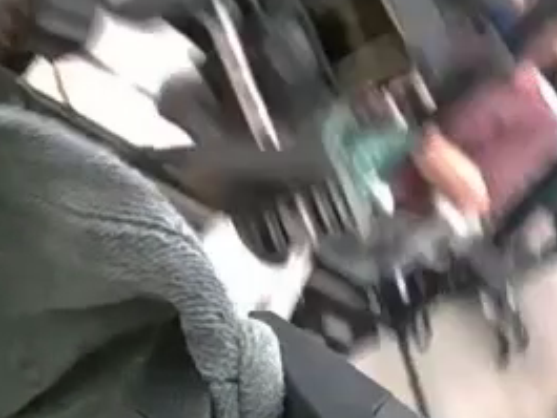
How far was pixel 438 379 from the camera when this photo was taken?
292.4cm

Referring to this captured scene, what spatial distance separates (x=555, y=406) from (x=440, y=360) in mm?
797

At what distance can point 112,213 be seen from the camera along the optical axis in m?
0.090

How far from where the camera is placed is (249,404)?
82 millimetres

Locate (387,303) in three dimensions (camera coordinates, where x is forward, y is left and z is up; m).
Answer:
(0.950, -0.141, -0.127)

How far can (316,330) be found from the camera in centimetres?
92.7

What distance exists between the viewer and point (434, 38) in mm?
327

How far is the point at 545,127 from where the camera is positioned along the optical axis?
1794 millimetres

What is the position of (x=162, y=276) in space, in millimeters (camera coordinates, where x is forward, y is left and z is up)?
(88, 15, -9)

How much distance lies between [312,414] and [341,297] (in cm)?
83.7

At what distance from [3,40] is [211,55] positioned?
340 mm

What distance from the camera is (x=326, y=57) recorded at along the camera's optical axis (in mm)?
337

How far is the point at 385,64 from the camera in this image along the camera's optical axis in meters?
0.322

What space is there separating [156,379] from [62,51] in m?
0.582

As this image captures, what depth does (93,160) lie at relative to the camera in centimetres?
9.1

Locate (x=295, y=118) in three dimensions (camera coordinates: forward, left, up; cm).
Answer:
(33.2, -0.7, 4.3)
